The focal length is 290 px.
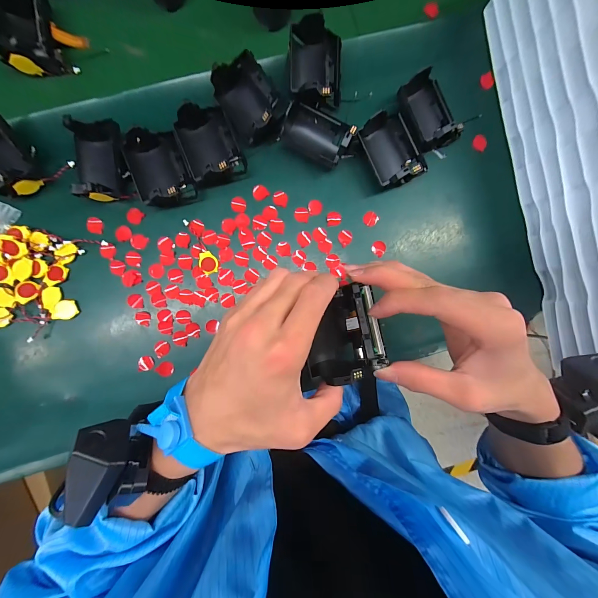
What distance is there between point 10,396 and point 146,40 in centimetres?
41.3

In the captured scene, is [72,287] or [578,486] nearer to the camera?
[578,486]

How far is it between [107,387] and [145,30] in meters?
0.393

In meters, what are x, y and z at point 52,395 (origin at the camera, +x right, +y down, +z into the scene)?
(-0.263, 0.103, 0.308)

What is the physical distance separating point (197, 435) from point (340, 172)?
0.288 metres

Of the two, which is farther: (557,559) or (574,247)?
(574,247)

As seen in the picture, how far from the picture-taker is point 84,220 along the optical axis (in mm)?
308

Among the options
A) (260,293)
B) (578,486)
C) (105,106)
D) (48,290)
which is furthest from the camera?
(48,290)

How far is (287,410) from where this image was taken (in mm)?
179

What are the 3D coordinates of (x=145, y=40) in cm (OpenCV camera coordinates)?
(-16.9, -28.5, 31.9)

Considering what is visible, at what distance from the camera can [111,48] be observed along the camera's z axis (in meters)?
0.317

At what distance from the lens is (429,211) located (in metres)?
0.328

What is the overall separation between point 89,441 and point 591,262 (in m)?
0.434

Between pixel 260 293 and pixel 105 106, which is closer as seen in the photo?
pixel 260 293

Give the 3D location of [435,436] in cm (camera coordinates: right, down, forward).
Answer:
(50.2, 50.5, 104.8)

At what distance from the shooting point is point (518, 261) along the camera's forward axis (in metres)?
0.338

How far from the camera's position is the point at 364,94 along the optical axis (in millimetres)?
320

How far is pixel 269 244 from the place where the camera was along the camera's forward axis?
0.318 meters

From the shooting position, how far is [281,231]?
31.8cm

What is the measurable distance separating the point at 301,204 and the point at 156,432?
0.821ft

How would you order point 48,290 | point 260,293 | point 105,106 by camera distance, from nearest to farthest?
point 260,293, point 105,106, point 48,290

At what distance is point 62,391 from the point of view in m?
0.309

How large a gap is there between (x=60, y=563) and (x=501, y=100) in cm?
59.0
